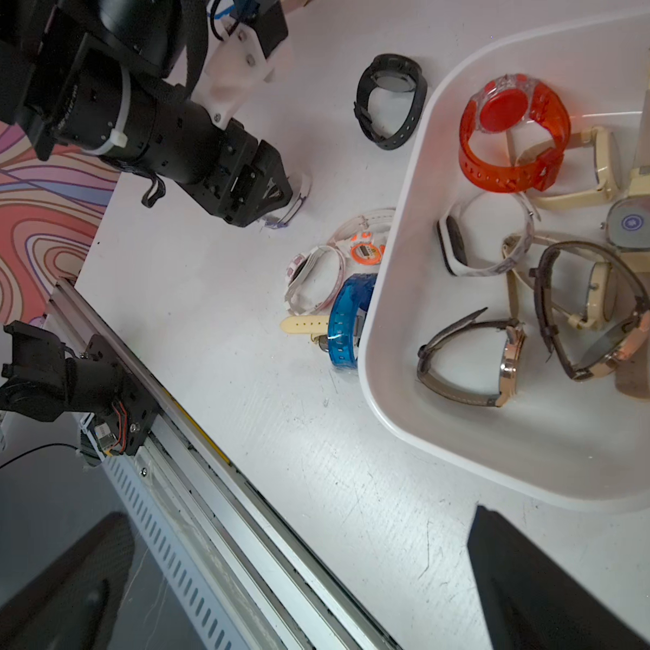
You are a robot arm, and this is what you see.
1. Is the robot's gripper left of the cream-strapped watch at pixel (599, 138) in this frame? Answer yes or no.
yes
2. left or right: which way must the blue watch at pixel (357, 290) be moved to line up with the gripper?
left
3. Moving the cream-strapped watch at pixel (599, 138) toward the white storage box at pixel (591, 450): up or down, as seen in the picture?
down
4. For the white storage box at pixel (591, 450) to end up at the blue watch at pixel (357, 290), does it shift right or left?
left
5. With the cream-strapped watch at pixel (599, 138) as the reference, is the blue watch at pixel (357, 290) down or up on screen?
down
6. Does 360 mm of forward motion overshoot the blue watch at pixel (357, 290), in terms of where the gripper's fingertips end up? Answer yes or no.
yes
